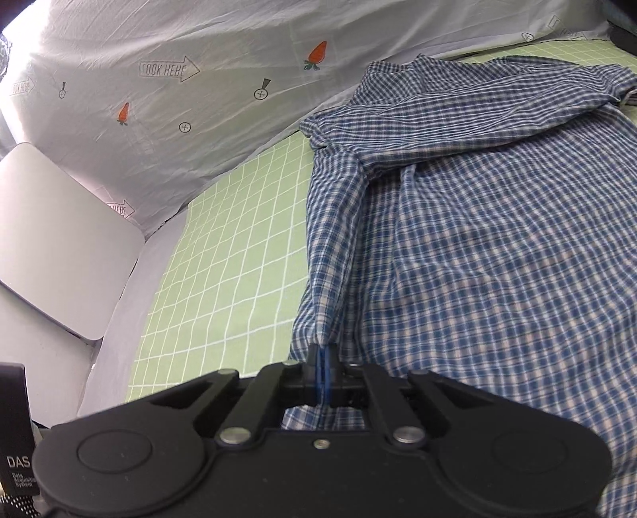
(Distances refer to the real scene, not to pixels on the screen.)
The segment joining point (433, 307) and point (356, 166) has a length of 15 cm.
From where the picture was taken, point (570, 240) is about 17 cm away.
Looking through the camera, point (433, 307) is about 21 cm away.
The 3D distance between point (570, 240) and point (441, 360) comes to 14 cm.
The z-distance from the camera to point (498, 307) is 18 cm.
